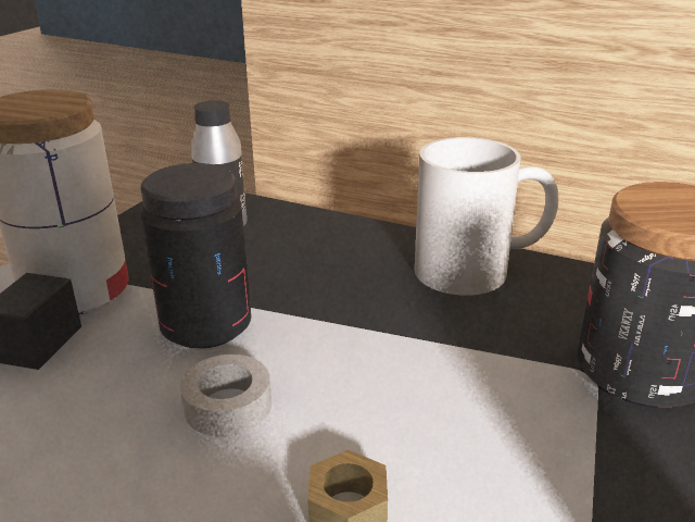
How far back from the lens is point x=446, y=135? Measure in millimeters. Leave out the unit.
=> 761
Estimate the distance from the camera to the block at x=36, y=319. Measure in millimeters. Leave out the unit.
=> 454
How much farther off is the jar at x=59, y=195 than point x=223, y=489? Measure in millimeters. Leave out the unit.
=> 93
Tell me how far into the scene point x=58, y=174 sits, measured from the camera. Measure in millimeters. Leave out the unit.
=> 462
